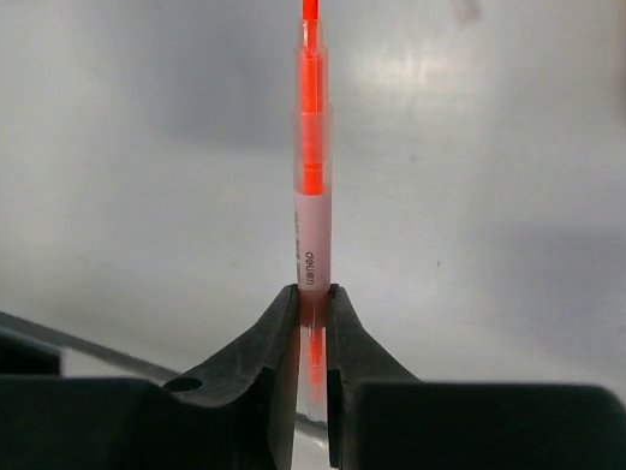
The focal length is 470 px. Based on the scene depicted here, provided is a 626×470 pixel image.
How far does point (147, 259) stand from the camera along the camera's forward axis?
378mm

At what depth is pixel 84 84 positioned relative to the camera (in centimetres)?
35.8

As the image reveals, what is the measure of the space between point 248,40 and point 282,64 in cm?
2.8

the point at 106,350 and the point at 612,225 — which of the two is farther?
the point at 106,350

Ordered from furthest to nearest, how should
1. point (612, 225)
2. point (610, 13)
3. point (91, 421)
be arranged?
point (612, 225) > point (610, 13) > point (91, 421)

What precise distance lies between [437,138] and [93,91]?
0.259 metres

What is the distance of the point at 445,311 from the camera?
0.277 meters

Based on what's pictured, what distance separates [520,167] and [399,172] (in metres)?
0.065

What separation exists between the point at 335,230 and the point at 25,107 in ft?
0.941

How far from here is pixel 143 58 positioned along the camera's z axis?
0.326m

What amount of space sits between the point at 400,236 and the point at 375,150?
0.171 feet

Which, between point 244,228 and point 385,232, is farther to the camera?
point 244,228

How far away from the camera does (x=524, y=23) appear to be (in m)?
0.220

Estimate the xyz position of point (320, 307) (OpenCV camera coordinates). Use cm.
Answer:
(0.2, 2.0, 13.2)

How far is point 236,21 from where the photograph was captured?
28.8 cm

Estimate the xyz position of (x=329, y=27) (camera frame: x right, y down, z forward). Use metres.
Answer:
(0.010, -0.116, 0.263)

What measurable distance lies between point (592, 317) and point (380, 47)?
0.183 metres

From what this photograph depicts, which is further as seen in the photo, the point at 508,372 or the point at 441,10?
the point at 508,372

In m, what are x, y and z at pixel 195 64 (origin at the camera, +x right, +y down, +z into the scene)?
(-0.076, -0.111, 0.309)

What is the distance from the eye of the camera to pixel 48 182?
15.98 inches

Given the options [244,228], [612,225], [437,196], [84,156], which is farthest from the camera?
[84,156]

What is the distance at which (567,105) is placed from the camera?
0.220 m

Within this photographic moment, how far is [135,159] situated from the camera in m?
0.355
